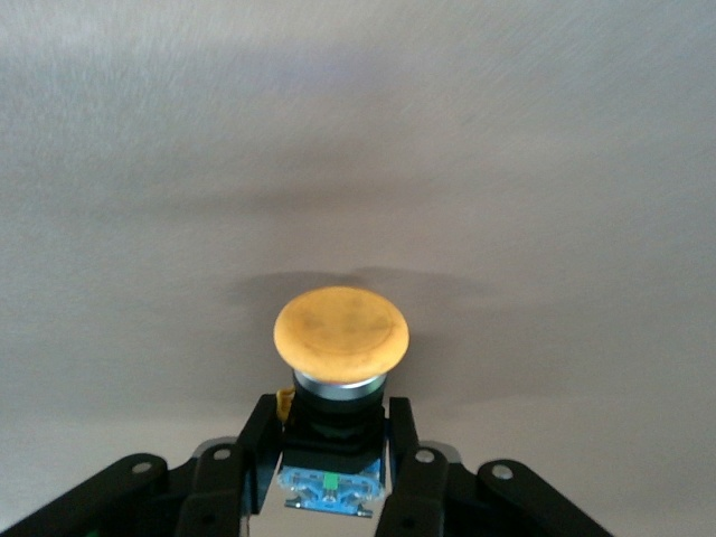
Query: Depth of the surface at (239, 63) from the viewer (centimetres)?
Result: 12.2 cm
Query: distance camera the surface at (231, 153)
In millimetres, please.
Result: 134 mm
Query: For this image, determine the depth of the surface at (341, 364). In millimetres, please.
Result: 115 mm
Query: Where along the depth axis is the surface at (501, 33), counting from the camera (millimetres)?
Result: 115 mm
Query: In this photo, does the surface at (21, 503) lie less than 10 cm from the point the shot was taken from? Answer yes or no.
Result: No
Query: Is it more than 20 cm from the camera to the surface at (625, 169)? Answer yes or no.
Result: No
